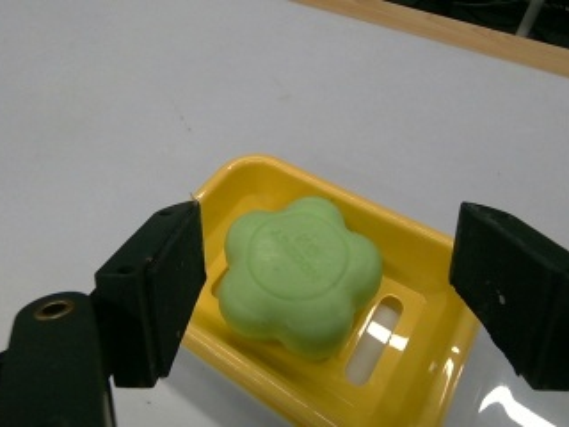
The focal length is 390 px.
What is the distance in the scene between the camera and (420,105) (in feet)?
0.85

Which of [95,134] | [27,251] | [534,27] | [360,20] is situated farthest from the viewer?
[534,27]

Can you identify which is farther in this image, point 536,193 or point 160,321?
point 536,193

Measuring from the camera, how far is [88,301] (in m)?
0.07

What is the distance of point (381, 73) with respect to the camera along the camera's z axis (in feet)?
0.93

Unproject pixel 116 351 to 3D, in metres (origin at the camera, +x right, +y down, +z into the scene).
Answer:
(-0.030, 0.025, 0.070)

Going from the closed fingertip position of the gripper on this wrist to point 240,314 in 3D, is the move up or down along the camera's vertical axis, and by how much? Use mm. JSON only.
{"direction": "down", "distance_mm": 29}

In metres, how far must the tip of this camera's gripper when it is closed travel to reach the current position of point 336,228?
0.04

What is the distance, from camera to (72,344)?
0.191ft

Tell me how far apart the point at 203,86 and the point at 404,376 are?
0.23 m

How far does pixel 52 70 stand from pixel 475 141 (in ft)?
1.04

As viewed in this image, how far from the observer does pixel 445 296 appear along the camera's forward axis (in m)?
0.16

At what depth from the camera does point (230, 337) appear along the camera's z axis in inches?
6.16

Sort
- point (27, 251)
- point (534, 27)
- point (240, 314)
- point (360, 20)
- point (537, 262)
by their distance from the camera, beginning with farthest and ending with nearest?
1. point (534, 27)
2. point (360, 20)
3. point (27, 251)
4. point (240, 314)
5. point (537, 262)

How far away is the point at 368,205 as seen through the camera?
0.557ft

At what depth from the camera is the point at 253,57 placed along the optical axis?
30.2 cm

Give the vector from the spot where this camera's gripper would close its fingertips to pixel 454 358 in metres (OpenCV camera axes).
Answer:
(0.047, 0.043, 0.019)

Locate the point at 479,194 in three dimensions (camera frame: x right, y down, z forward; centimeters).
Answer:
(11.0, -1.1, 21.4)

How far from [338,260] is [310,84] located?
176mm

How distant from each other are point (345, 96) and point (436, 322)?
0.17 metres

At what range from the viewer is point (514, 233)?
0.08m

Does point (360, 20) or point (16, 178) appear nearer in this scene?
point (16, 178)

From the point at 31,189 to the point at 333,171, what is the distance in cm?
18.1

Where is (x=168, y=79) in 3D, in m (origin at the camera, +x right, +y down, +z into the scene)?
(-0.087, -0.101, 0.292)

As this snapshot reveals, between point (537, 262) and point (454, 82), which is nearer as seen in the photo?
point (537, 262)

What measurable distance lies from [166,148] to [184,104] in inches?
1.73

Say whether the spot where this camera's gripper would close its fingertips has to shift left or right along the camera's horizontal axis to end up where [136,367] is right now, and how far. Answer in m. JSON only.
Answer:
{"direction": "left", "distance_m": 0.039}
